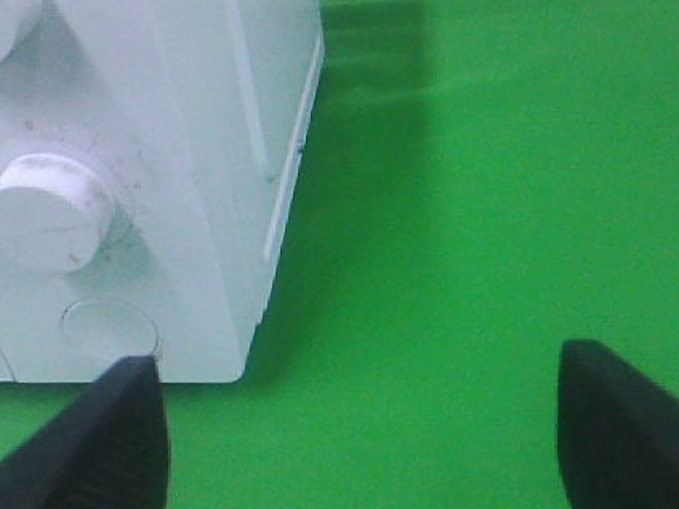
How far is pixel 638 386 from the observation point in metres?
0.105

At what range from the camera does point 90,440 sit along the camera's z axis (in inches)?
3.83

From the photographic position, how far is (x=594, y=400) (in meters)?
0.108

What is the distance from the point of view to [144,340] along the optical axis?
23.0cm

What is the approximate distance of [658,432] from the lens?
0.095 m

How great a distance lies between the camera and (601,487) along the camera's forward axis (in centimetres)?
10.4

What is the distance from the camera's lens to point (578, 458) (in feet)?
0.366

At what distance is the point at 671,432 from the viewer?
9.6 centimetres

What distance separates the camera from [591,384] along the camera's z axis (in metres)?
0.111
